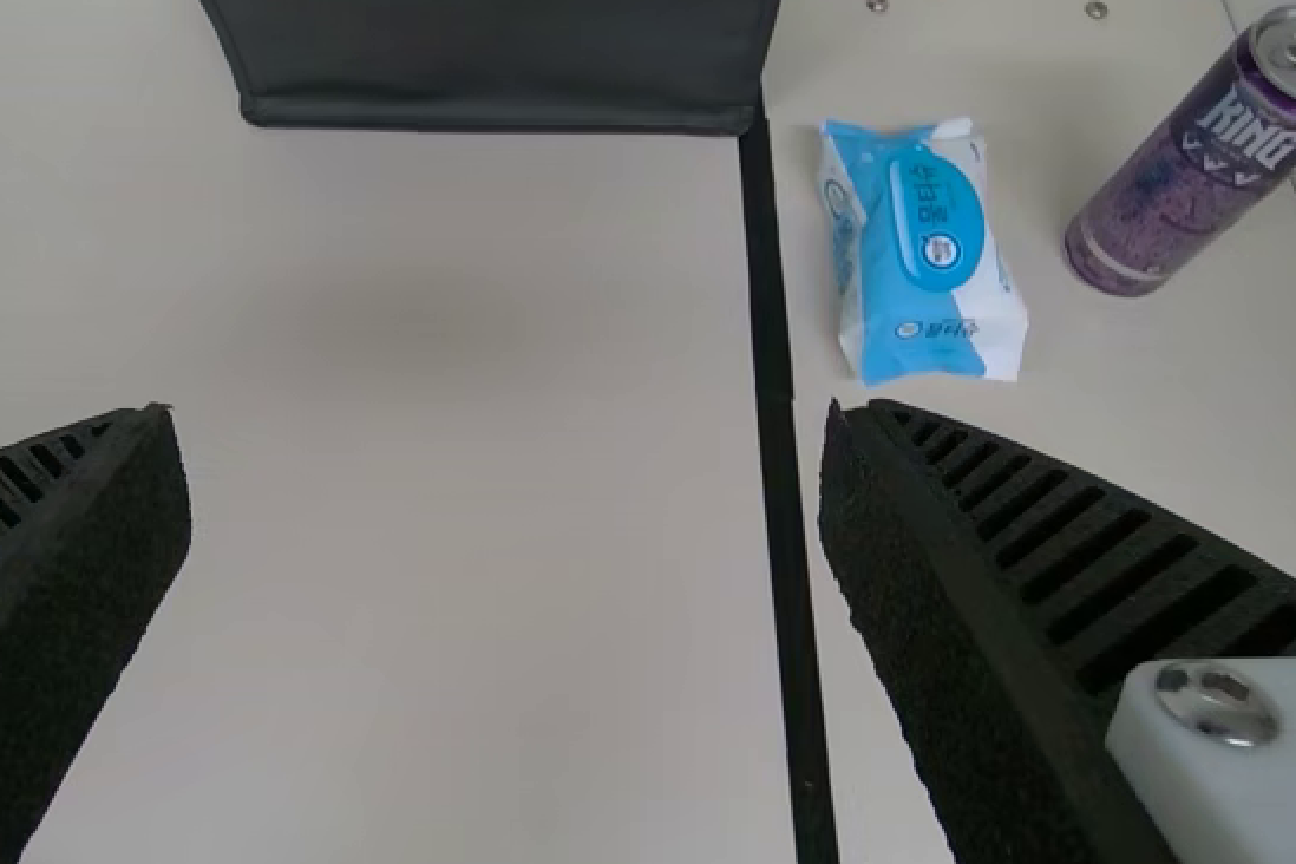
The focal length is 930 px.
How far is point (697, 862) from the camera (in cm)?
38.2
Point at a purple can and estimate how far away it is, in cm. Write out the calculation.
Pixel: (1207, 159)
Edges: (1170, 114), (1262, 198)
Span in pixels = √((1262 - 1170)² + (198 - 114)²) = 125 px
True span ≈ 5.4 cm
Depth = focal length × true span / span in pixels = 930 × 5.4 / 125 = 40.2 cm
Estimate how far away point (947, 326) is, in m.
0.445
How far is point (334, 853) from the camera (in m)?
0.381
